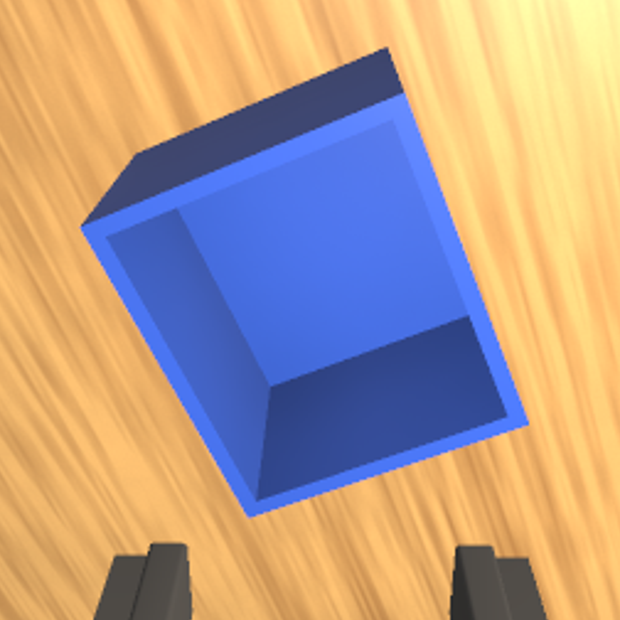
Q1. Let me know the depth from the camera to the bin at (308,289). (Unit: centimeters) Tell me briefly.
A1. About 29.5 cm.

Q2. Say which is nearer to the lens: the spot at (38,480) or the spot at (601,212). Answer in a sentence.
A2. It's the spot at (601,212).

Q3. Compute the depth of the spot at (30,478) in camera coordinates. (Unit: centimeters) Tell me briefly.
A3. Looks like 33.8 cm.

